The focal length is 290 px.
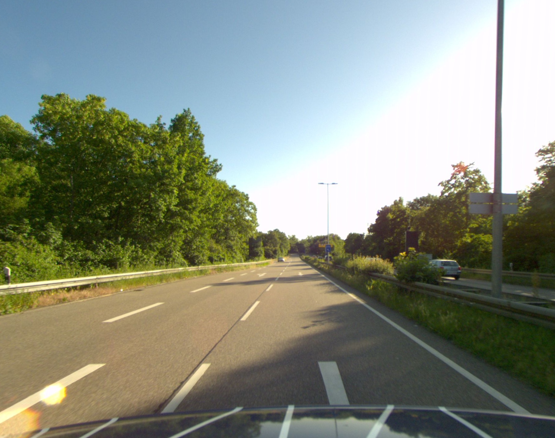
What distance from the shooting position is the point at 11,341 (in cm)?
617

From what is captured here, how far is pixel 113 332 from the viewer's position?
6733mm

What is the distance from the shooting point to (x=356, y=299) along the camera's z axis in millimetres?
10245

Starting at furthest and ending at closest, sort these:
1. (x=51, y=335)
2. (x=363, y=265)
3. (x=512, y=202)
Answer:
(x=363, y=265), (x=51, y=335), (x=512, y=202)

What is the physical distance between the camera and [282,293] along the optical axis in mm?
12740

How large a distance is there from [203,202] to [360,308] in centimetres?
1960

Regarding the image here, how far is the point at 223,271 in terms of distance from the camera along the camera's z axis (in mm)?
29552

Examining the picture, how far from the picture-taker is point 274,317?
25.4 feet

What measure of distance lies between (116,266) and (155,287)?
392cm

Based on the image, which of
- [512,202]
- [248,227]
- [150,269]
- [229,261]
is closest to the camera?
[512,202]

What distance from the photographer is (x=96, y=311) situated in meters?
9.40

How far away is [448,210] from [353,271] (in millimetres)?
28434

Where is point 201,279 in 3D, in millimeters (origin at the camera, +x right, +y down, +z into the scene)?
(-5570, 4503, 21361)

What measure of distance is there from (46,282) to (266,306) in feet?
29.2

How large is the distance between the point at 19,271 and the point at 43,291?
3252 millimetres

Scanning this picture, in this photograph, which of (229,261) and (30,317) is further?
(229,261)

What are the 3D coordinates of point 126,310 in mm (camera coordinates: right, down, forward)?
(-4902, 3000, 9509)

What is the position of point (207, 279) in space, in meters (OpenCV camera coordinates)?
(-5.18, 4.52, 21.57)

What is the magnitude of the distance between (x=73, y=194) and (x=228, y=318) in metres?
23.3

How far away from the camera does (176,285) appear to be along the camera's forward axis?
17437 mm

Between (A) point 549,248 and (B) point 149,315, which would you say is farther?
(A) point 549,248

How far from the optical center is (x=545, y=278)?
1510 cm

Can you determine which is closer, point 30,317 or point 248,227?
point 30,317
